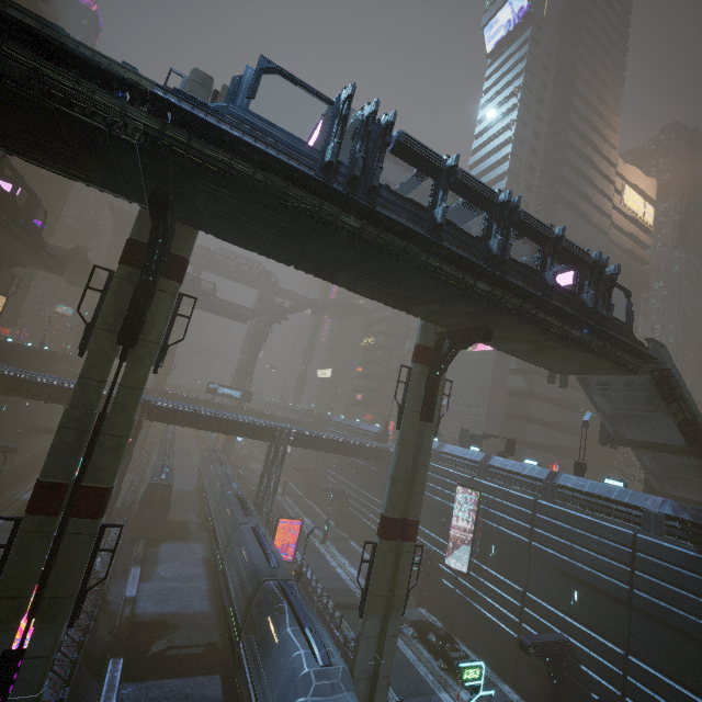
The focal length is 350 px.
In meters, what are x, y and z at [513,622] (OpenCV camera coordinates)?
(10.99, 18.31, 23.67)

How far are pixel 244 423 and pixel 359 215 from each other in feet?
91.7

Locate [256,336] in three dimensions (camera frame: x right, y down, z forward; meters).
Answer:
(-20.29, -3.17, 75.06)

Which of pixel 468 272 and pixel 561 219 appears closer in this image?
pixel 468 272

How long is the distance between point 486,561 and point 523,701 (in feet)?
25.1

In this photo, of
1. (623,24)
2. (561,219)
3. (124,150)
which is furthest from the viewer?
(623,24)

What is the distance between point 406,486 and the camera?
1805 centimetres

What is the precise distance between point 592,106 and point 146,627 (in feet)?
264

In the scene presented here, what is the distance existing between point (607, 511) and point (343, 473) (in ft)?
113

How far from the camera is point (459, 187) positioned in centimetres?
1301

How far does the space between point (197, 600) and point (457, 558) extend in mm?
20511

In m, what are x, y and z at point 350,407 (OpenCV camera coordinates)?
(-0.12, 12.08, 75.06)

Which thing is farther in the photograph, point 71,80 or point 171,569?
point 171,569

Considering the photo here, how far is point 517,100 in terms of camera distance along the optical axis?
172 feet

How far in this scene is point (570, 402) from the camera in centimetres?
4759

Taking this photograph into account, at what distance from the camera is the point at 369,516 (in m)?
41.6

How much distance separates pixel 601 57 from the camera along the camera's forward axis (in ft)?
181

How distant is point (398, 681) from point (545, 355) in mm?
21150

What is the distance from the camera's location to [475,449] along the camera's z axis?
1305 inches

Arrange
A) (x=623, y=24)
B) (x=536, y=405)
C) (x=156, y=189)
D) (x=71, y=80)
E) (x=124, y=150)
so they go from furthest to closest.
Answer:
(x=623, y=24)
(x=536, y=405)
(x=156, y=189)
(x=124, y=150)
(x=71, y=80)

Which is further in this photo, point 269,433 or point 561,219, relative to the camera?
point 561,219

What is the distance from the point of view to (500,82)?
57.4m

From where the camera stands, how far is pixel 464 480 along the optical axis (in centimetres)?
3069
